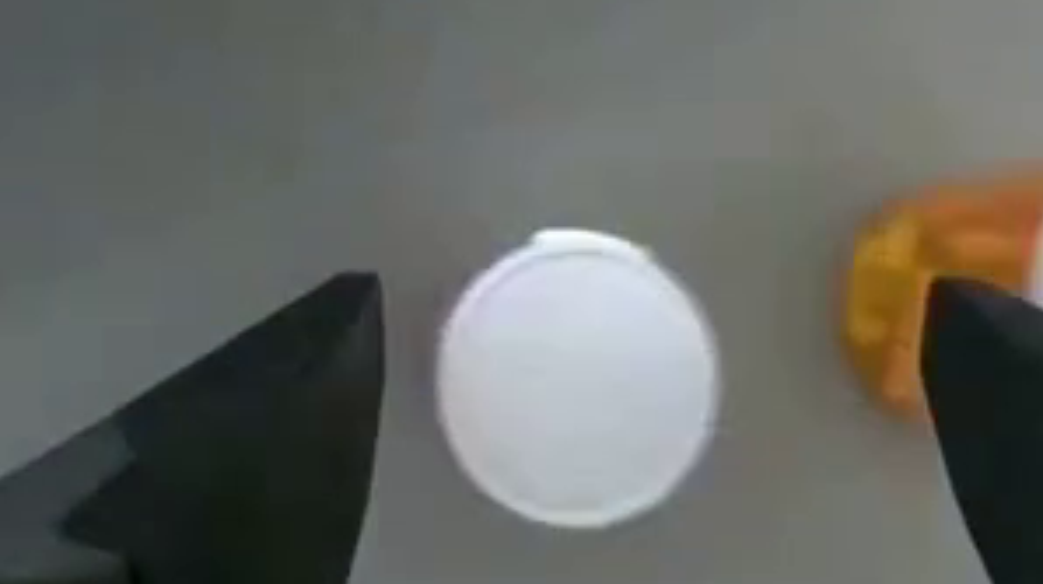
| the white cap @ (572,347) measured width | 2.8 cm. |
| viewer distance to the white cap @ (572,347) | 11.1 cm. |
